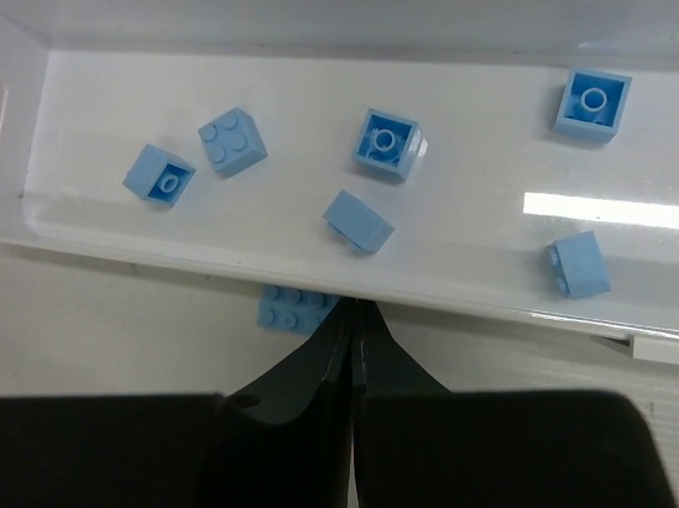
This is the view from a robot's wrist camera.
Input: Check which of the blue cube seen at [593, 101] and the small blue brick seen at [158, 176] is farther from the camera.
Output: the small blue brick
Input: Hey, how wide's the small blue brick seen at [158, 176]?
Output: approximately 0.017 m
Input: How wide must the gripper open to fit around the blue cube seen at [593, 101]?
Output: approximately 0.015 m
Input: Please compute the straight-line distance between the small blue brick seen at [158, 176] and the white tray seen at [118, 71].
Output: approximately 0.054 m
